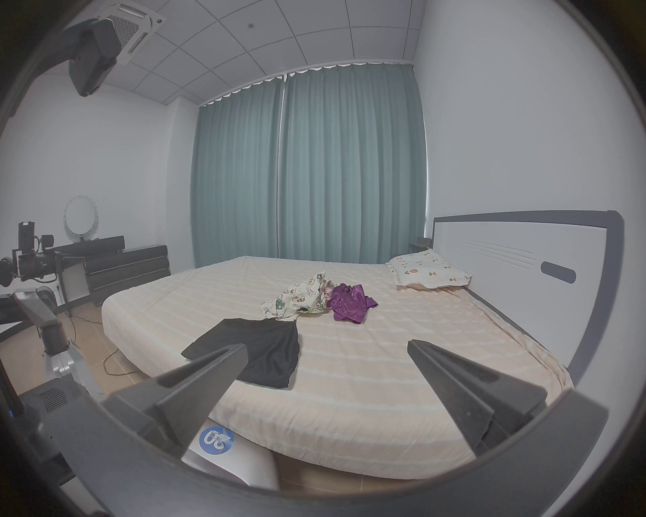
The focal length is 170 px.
The camera sees the point at [348, 405] at a depth of twenty-nine centimetres.
The camera sees the point at [412, 177] at a depth of one hundred sixty-six centimetres.
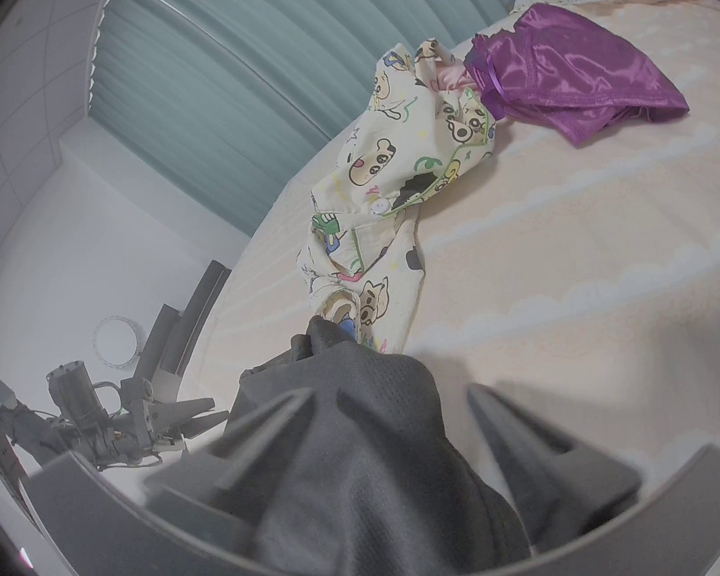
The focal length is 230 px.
The camera sees the point at [329, 86] at a depth of one hundred ten centimetres.
The camera sees the point at [344, 64] at a depth of ninety-seven centimetres.
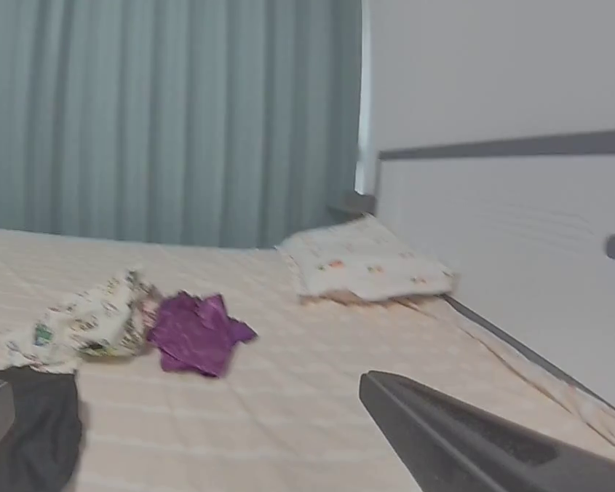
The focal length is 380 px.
The camera sees the point at [163, 290] at a depth of one hundred centimetres.
The camera sees the point at [516, 150] at a depth of eighty-seven centimetres.
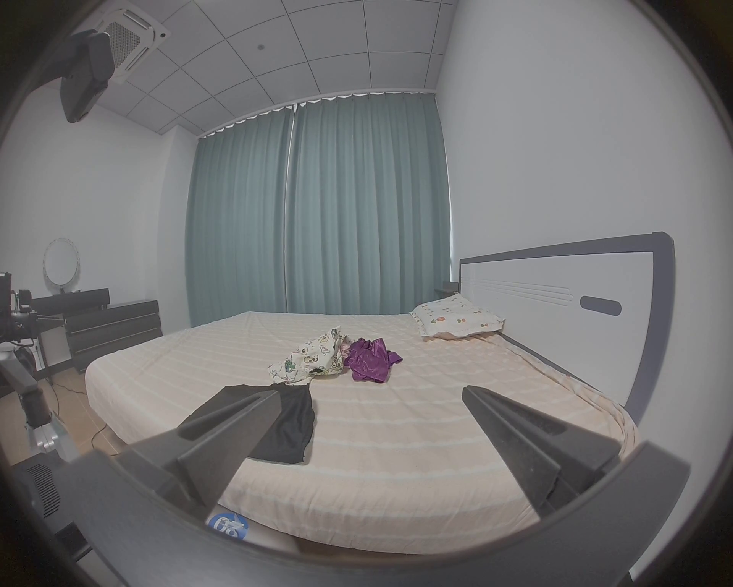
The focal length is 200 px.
The camera sees the point at [367, 250] at a depth of one hundred ninety-three centimetres.
The camera sees the point at [409, 135] at a depth of one hundred seventy-five centimetres.
